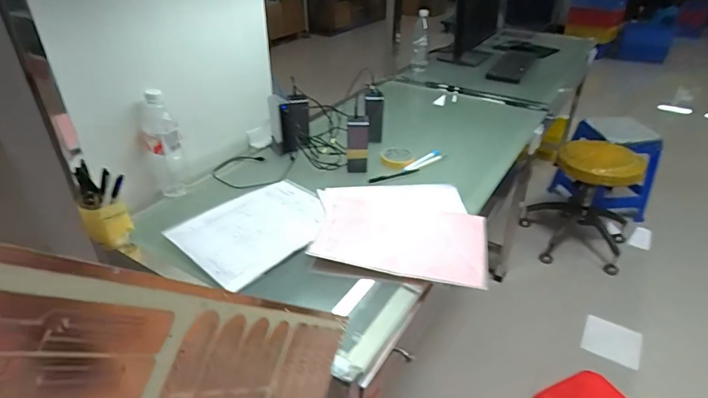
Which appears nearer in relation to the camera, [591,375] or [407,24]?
[591,375]

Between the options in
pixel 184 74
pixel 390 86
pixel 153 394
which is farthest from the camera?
pixel 390 86

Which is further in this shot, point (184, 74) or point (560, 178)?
point (560, 178)

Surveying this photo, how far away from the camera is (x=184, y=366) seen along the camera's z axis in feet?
1.016

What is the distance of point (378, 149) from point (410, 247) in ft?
1.426

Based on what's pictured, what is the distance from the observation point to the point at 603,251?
190.9 cm

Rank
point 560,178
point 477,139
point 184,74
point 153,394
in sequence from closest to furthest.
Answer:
point 153,394, point 184,74, point 477,139, point 560,178

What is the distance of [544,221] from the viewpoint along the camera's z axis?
221.3 cm

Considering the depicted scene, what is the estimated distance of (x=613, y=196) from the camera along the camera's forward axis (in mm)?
2120

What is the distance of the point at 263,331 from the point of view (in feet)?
1.230

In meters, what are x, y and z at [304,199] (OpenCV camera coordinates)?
(-0.108, 0.001, 0.952)

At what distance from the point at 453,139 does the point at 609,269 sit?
0.972 meters

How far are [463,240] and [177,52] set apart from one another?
3.165 feet

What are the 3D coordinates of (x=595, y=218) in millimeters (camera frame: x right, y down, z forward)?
(1100, 88, 1985)

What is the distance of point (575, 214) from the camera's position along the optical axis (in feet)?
6.573

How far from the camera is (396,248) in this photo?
774 millimetres

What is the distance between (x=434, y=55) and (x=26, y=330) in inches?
79.57

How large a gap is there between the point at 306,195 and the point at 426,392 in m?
1.251

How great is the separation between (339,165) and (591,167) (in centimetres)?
120.4

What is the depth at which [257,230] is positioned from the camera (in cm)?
84.7

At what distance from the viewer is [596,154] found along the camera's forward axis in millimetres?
1768

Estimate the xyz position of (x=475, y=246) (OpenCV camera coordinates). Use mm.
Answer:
(218, 85, 781)

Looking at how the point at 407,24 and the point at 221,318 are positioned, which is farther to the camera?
the point at 407,24
